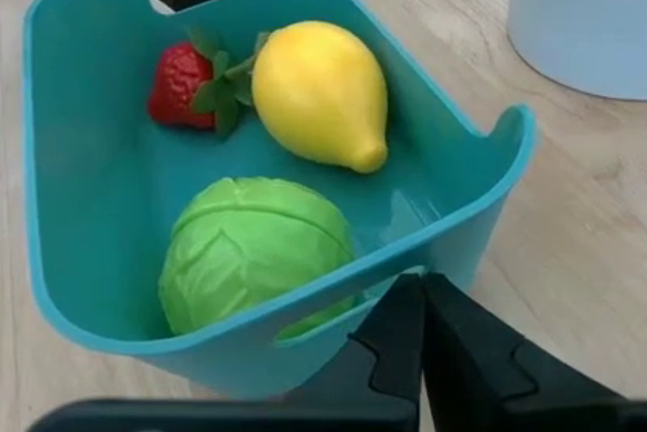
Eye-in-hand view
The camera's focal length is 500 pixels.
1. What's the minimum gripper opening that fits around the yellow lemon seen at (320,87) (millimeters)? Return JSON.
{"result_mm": 44}
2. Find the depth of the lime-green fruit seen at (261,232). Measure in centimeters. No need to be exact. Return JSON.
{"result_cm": 12}
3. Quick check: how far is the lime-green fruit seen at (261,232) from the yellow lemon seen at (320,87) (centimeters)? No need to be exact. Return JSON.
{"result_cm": 6}
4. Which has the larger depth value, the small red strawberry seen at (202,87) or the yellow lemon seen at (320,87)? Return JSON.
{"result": "small red strawberry"}
